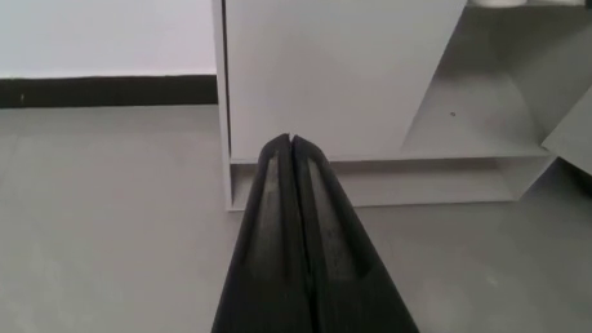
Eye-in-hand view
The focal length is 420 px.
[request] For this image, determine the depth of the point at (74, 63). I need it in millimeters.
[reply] 681 millimeters from the camera.
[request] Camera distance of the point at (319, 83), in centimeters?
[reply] Around 46.8 centimeters.
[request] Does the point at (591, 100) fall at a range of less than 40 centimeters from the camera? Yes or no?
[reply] No
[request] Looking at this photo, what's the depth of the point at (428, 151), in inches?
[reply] I'd estimate 23.8 inches.
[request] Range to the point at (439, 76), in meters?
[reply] It's about 0.685 meters away.
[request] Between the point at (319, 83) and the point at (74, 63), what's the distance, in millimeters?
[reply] Straight line: 462 millimeters.
